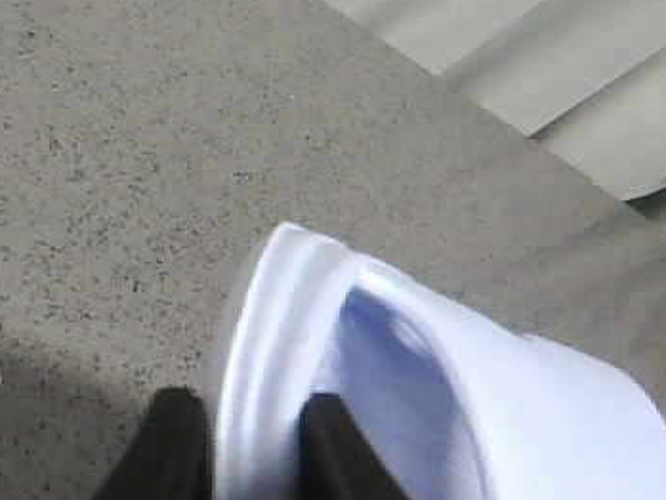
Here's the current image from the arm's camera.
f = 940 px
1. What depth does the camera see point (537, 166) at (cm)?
77.8
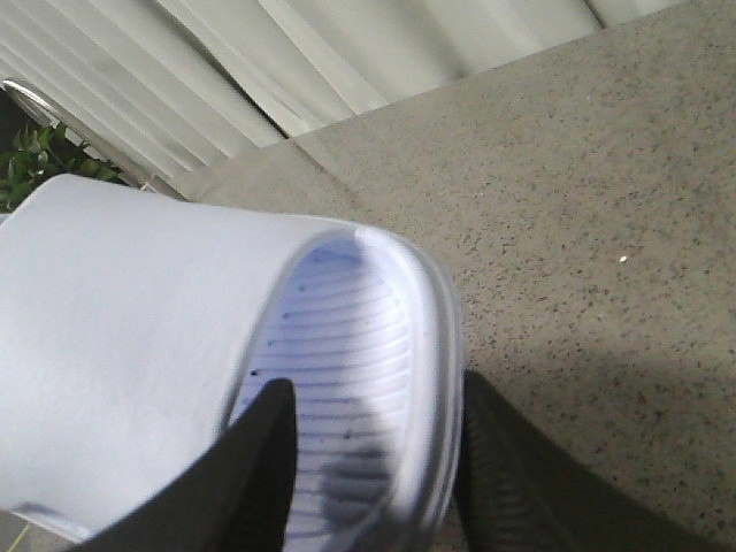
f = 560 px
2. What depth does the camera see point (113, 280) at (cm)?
12.5
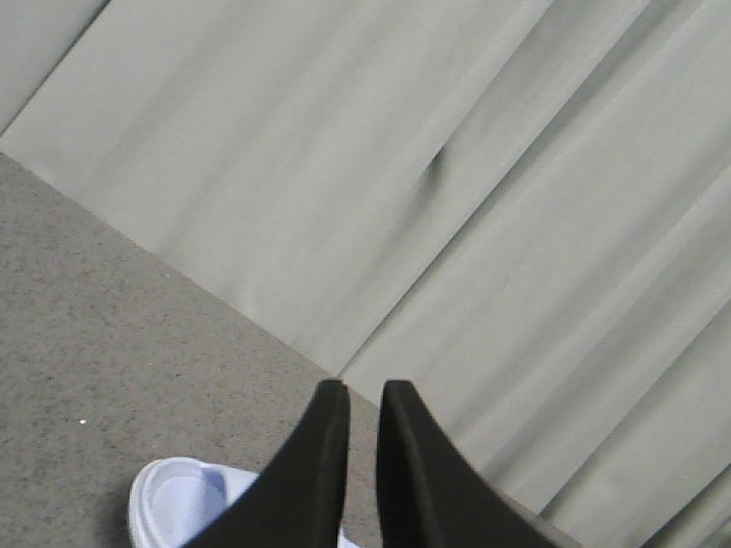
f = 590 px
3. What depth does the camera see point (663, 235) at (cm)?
72.3
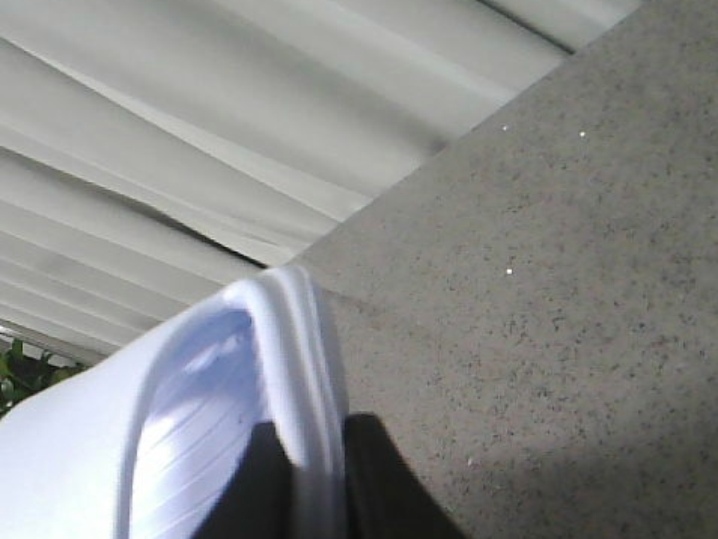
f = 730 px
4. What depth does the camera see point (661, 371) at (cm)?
36.0
